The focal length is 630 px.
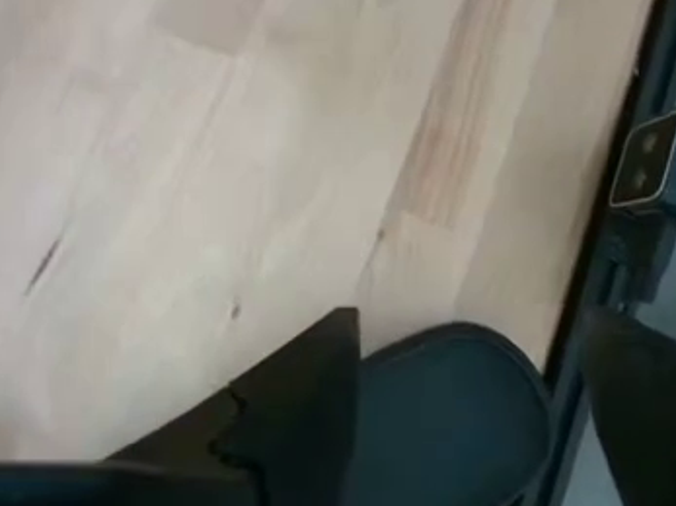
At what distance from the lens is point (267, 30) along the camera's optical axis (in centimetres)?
31.3

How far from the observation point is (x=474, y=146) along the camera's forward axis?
310 mm

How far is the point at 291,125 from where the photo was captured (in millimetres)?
308

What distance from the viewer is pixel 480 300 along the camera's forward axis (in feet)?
0.993

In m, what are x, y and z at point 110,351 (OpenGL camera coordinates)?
(-0.101, -0.044, -0.294)

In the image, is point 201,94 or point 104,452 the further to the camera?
point 201,94

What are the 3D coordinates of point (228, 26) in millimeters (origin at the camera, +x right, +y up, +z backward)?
(-53, 112, -312)

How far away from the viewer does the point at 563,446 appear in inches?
11.50

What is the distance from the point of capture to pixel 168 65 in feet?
1.013

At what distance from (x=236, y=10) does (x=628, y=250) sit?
0.223 meters

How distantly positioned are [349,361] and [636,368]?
40 mm

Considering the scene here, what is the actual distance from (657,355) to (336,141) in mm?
241

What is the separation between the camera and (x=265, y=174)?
30.5 centimetres

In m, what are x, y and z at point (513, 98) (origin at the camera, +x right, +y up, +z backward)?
(0.090, 0.080, -0.314)

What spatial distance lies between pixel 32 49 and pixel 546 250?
0.266 meters

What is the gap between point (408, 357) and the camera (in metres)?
0.267

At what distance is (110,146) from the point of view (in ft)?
0.996

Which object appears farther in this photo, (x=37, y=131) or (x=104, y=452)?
(x=37, y=131)

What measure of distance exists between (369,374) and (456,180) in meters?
0.107

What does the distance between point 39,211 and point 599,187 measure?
0.270m
